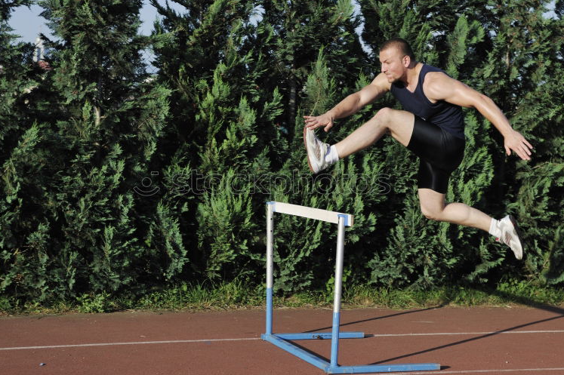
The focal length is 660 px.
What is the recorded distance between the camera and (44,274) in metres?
7.42

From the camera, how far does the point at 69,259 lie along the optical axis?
7545 mm

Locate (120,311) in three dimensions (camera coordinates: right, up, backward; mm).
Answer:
(-1892, -1459, -7712)

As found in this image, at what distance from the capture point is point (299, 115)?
27.8ft

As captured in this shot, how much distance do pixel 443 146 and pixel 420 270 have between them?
3770 mm

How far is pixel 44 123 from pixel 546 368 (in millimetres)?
5844

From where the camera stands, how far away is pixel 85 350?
20.0ft

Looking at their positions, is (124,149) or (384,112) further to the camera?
(124,149)

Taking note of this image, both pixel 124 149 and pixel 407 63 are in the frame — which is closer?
pixel 407 63

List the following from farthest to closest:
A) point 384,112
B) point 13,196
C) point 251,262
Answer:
point 251,262 > point 13,196 > point 384,112

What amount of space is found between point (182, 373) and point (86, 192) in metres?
2.96

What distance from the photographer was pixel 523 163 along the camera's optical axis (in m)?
9.41

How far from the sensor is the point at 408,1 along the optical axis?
9.02 m

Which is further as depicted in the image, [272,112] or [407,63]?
[272,112]

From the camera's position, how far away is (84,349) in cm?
612

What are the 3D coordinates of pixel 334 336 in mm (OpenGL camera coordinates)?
(432, -1236, -5527)

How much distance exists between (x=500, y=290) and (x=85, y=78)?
639 cm

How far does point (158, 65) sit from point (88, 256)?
249cm

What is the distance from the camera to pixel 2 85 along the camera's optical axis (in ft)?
24.1

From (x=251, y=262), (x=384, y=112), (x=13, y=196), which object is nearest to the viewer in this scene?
(x=384, y=112)

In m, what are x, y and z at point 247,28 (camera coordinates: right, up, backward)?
(-0.44, 2.04, -8.45)

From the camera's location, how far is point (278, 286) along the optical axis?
8.44 meters

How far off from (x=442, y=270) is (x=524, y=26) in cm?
360
